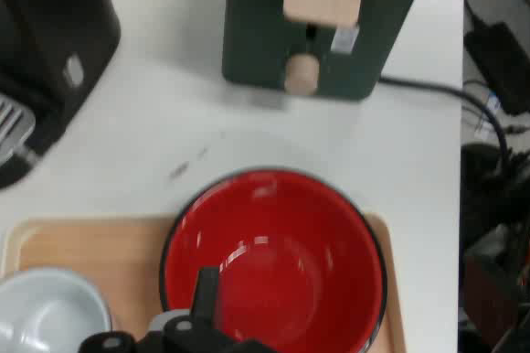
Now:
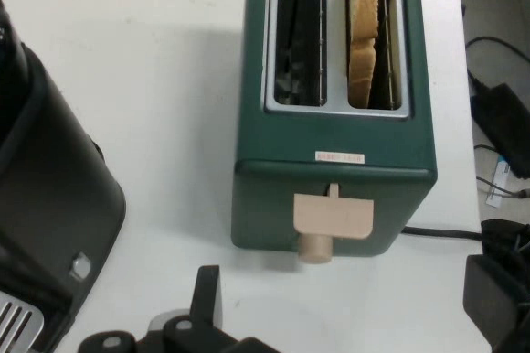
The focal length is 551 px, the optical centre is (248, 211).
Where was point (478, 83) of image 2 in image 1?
[476, 19]
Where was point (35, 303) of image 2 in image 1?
[27, 104]
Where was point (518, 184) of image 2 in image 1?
[506, 120]
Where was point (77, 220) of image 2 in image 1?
[74, 14]
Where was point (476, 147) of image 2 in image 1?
[469, 81]
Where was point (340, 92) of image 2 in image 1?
out of view
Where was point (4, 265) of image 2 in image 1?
[0, 58]
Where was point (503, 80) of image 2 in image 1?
[503, 17]
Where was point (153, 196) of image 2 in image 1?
[149, 28]
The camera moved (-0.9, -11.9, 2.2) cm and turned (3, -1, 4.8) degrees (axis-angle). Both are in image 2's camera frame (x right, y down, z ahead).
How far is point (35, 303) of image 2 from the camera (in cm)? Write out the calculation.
In image 1: (27, 104)
Lens distortion: small
Corrected for the turn = (27, 104) rotated by (-3, 1, -4.8) degrees = (33, 152)
Parallax in y = 152 - 303 = -151 px
Pixels from centre = 152 - 211 = -59 px
Depth = (focal length * move down - pixels from centre * move ahead) / parallax = (551 * (-11.9) - (-59) * 2.2) / (-151) = (-6556.9 - (-129.8)) / (-151) = -6427.1 / (-151) = 42.6 cm
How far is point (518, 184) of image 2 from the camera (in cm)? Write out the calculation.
In image 1: (506, 120)
Lens distortion: small
Corrected for the turn = (506, 120) rotated by (-3, 1, -4.8) degrees = (508, 127)
Parallax in y = 127 - 184 = -57 px
Pixels from centre = 127 - 211 = -84 px
Depth = (focal length * move down - pixels from centre * move ahead) / parallax = (551 * (-11.9) - (-84) * 2.2) / (-57) = (-6556.9 - (-184.8)) / (-57) = -6372.1 / (-57) = 111.8 cm
